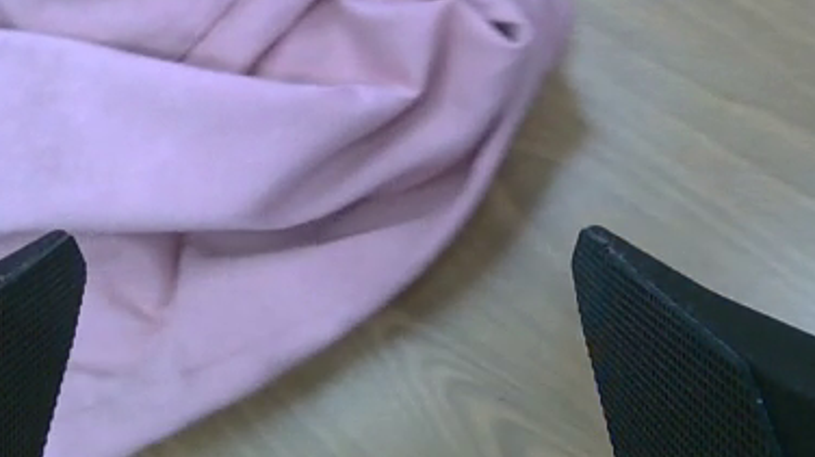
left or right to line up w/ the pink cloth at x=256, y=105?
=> left
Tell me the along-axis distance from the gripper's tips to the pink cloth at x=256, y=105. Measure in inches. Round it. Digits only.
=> 4
